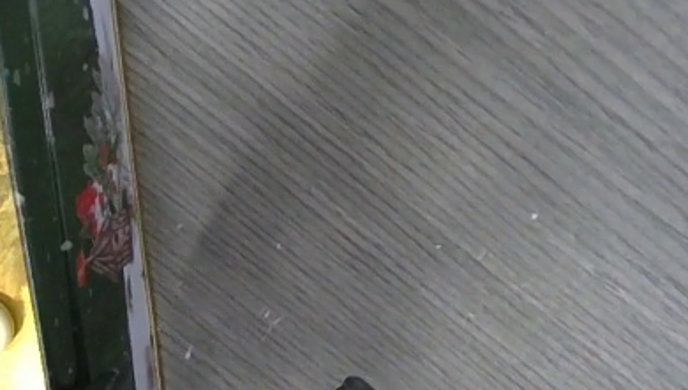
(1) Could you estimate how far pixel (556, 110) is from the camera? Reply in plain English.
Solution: The camera is separated from pixel (556, 110) by 6.6 inches.
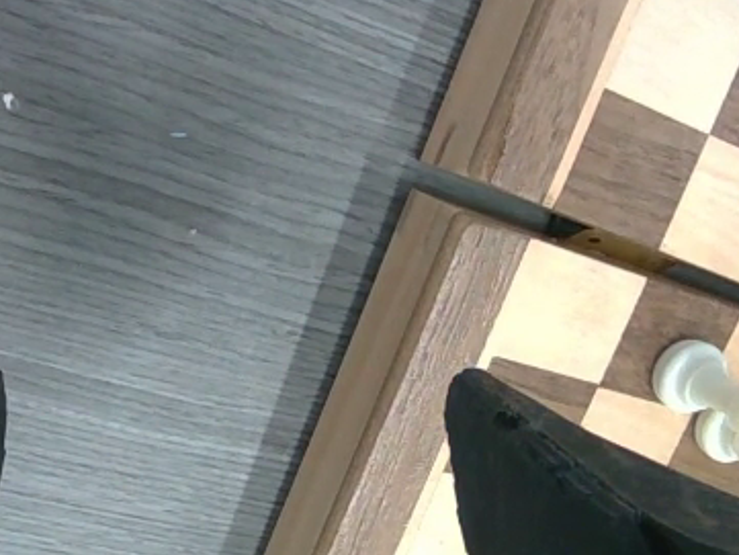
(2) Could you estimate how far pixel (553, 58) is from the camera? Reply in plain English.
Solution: The camera is separated from pixel (553, 58) by 7.5 inches.
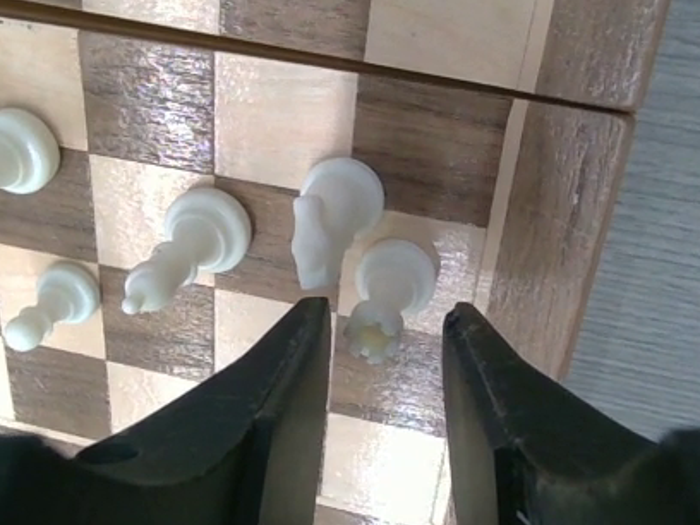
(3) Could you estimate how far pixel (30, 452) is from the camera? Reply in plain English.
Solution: The camera is separated from pixel (30, 452) by 1.4 inches.
